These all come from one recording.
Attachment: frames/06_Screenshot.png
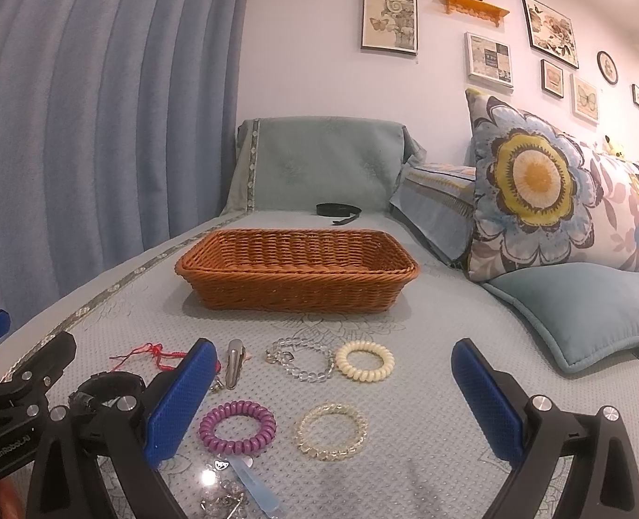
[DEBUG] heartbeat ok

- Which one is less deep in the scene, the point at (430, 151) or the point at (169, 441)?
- The point at (169, 441)
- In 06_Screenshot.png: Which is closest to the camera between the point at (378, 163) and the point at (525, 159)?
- The point at (525, 159)
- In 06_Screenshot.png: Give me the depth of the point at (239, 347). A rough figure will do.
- 10 inches
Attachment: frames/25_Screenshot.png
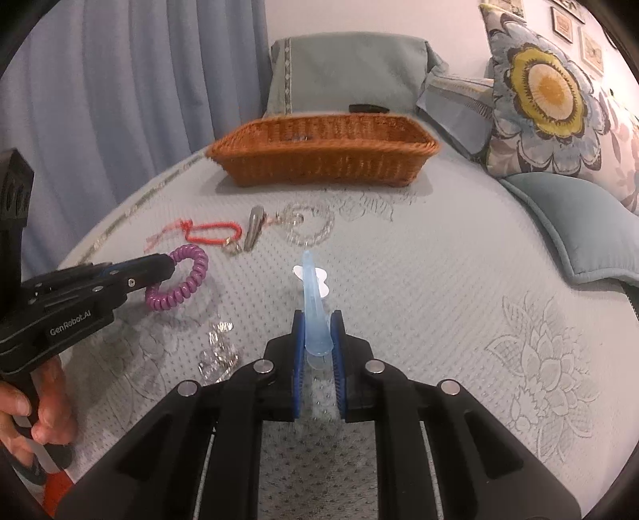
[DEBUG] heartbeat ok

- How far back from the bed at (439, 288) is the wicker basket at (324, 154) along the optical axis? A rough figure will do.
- 3 inches
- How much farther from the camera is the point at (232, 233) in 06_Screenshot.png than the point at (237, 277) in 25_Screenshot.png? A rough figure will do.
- 11 inches
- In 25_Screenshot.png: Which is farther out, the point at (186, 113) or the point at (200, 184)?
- The point at (186, 113)
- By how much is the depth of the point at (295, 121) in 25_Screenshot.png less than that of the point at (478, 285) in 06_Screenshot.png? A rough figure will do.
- 4 inches
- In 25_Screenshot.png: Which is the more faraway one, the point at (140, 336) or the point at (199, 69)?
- The point at (199, 69)
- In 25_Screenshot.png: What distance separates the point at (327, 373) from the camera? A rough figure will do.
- 5 inches
